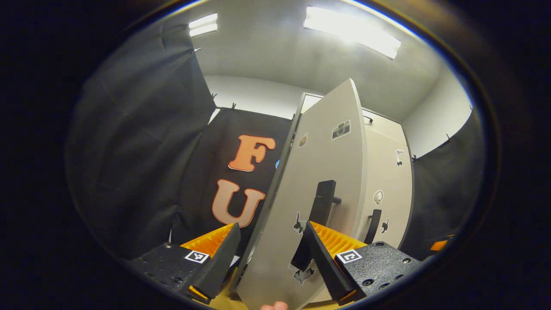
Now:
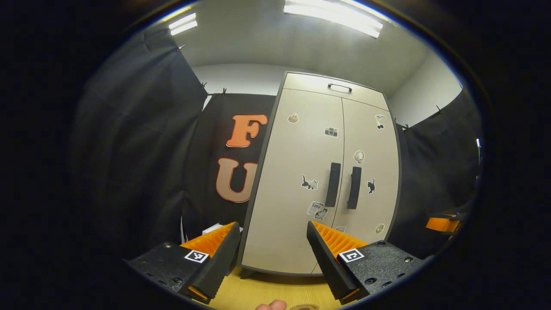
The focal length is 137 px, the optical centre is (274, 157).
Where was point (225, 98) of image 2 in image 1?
[233, 114]
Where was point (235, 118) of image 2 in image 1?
[241, 137]
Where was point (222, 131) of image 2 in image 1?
[226, 151]
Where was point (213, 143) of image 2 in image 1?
[215, 161]
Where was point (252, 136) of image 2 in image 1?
[257, 160]
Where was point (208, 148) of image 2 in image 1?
[208, 166]
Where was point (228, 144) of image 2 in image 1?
[230, 165]
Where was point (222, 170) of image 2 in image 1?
[220, 192]
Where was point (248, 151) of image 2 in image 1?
[251, 176]
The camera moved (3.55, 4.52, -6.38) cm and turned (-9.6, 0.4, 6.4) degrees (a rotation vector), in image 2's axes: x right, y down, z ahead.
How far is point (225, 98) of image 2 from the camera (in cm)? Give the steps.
In image 1: (233, 114)
Lens distortion: too large to triangulate
Estimated depth ≈ 105.2 cm
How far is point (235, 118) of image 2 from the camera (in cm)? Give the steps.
In image 1: (241, 137)
Lens distortion: too large to triangulate
Estimated depth ≈ 97.7 cm
